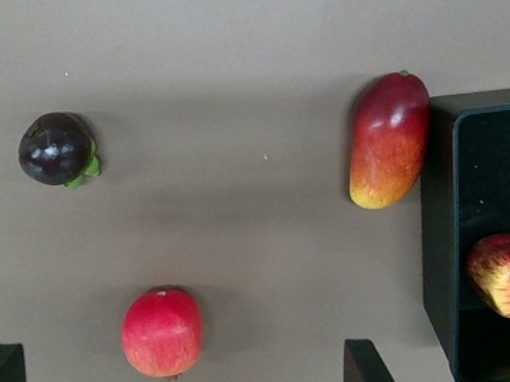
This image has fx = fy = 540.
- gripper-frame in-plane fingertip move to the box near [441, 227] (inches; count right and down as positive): (7.6, 1.1)
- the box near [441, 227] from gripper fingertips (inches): 13.6
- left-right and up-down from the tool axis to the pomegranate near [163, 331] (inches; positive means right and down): (-1.6, 5.0)
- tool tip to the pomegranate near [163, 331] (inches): 13.1
